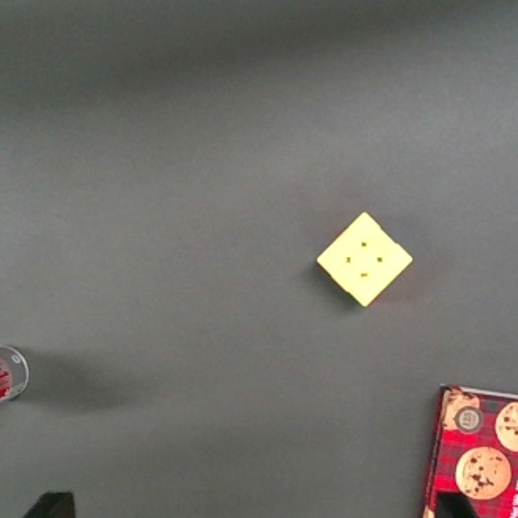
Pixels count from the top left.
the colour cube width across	5.8 cm
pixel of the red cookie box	(484, 471)
